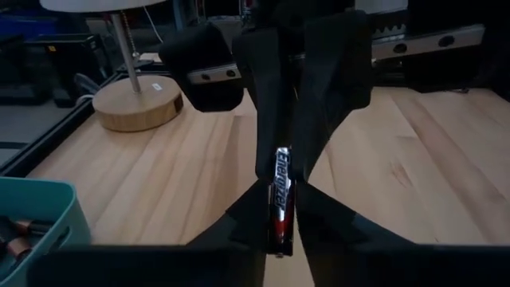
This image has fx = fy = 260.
Q1. Robot, is the teal tray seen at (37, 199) under 20cm from your finger tips? Reply YES or NO.
A1. NO

